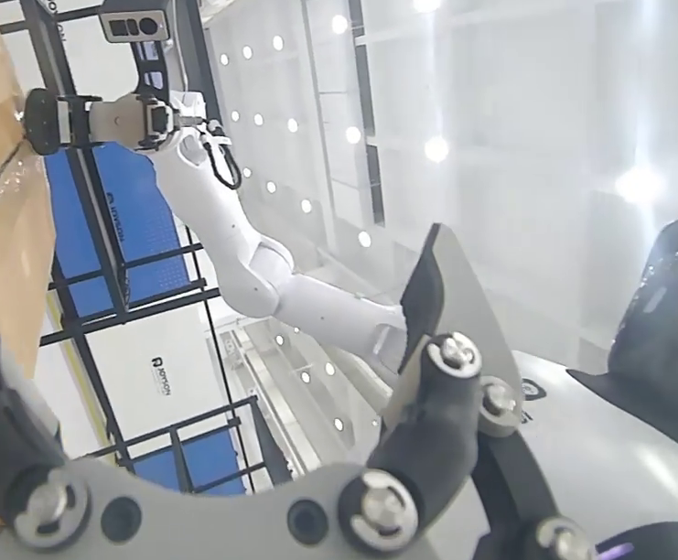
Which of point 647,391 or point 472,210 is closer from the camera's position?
point 647,391

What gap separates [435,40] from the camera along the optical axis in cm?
483.8

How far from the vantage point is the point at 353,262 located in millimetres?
6328

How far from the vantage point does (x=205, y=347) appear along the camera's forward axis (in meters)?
3.465

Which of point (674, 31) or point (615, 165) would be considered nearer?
point (674, 31)

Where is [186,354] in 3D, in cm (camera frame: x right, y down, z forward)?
(-118.6, 60.9, 341.5)

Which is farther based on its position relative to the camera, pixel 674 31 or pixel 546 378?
pixel 674 31

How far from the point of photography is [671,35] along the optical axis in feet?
13.704

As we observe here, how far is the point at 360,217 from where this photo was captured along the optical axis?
6.053m

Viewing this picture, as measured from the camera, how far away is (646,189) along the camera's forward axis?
187.13 inches

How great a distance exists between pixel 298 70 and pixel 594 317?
14.160 feet

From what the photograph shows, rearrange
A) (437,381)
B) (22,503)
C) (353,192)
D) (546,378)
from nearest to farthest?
1. (22,503)
2. (437,381)
3. (546,378)
4. (353,192)

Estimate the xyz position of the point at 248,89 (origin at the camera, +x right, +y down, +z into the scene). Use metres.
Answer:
(-1.261, -2.809, 6.113)

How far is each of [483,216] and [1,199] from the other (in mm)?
5613

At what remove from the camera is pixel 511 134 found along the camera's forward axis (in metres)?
5.009

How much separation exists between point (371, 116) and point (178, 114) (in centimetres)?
545.4

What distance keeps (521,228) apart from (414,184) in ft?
4.015

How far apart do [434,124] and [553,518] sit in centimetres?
555.5

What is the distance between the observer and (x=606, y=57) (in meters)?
4.505

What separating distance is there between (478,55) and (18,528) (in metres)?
5.565

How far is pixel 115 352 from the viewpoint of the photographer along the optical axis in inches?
124.28

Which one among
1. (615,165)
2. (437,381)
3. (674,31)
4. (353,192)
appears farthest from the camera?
(353,192)

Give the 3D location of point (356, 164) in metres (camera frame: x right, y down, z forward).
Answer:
(0.242, -1.474, 5.726)
